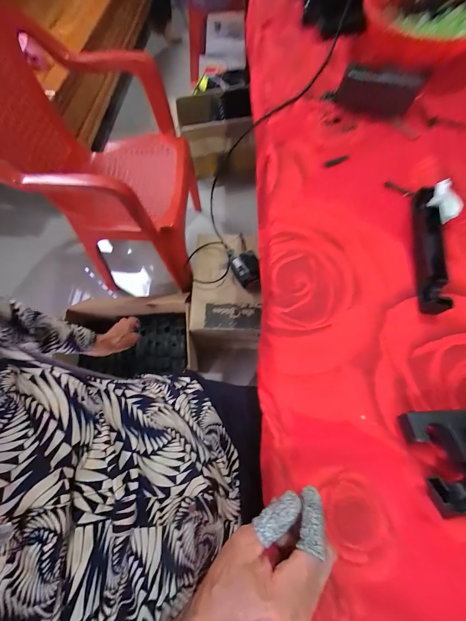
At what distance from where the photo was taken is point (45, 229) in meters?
1.101

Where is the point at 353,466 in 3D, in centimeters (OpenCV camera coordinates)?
(12.9, 16.8, 27.2)

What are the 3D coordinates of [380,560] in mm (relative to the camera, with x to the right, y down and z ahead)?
(141, 240, 241)

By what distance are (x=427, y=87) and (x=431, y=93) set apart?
0.016m

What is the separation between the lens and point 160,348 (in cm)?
76.8

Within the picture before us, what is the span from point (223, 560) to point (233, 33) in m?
2.888

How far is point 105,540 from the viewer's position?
0.213 m

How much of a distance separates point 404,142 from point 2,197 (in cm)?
133.9

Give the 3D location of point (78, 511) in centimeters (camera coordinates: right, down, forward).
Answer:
(-13.1, 17.1, 20.8)

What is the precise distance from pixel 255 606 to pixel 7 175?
26.76 inches

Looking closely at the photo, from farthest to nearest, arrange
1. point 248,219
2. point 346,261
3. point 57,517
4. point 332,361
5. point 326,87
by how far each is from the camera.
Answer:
point 248,219
point 326,87
point 346,261
point 332,361
point 57,517

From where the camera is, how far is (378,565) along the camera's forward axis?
0.239 m

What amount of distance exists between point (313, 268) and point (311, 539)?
31.4cm

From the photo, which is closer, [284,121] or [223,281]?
[284,121]

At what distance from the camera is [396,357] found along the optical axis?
0.328 m

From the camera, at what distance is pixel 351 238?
0.412 meters

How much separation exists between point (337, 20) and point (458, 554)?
3.560ft

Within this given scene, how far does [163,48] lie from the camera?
193.8cm

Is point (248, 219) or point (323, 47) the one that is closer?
point (323, 47)

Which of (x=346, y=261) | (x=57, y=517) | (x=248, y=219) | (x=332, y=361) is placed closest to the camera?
(x=57, y=517)

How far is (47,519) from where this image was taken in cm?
17.9

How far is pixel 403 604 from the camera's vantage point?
0.227 m
